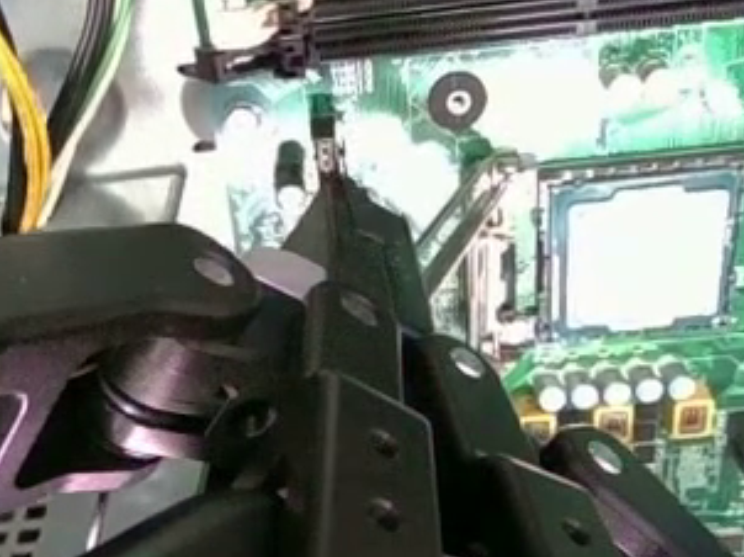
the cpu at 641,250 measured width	4.0 centimetres.
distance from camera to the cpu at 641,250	20.7 centimetres.
